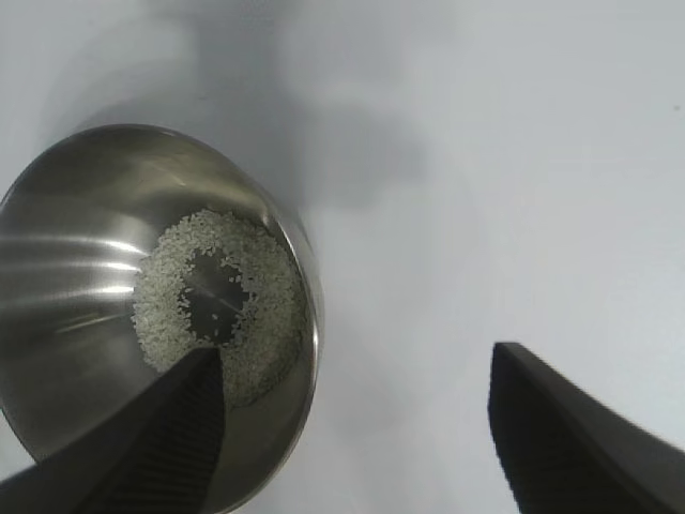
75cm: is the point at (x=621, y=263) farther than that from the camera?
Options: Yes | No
No
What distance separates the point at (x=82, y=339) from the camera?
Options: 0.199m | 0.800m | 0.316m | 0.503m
0.316m
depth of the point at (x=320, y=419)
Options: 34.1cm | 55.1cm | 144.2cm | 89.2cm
34.1cm
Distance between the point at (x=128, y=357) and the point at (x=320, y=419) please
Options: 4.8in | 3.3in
4.8in
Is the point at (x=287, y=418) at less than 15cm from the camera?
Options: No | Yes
No
